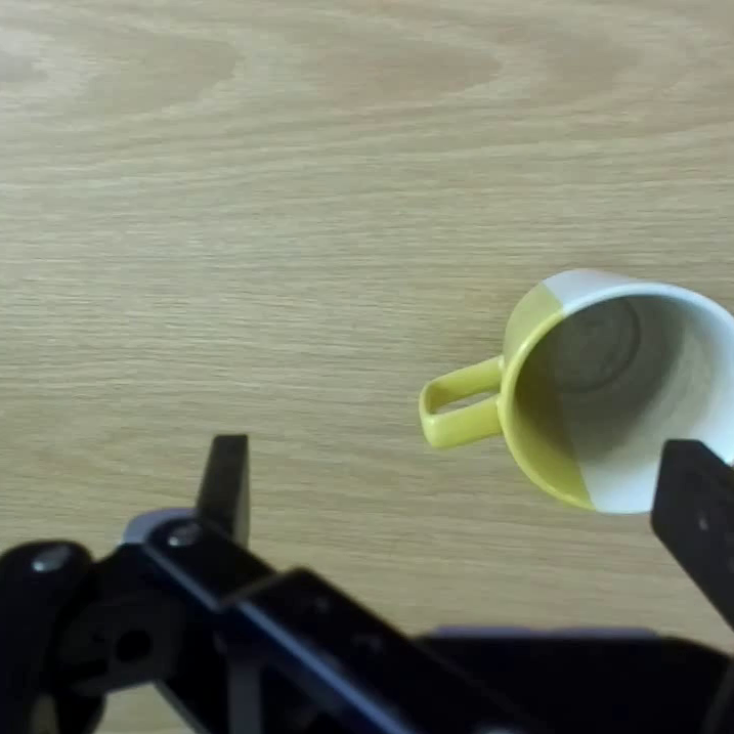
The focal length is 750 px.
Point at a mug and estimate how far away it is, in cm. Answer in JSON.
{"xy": [624, 372], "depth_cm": 39.0}
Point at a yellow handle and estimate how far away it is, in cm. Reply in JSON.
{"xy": [461, 426], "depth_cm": 32.6}
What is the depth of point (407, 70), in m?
0.364
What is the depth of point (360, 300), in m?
0.403
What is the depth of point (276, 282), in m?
0.405
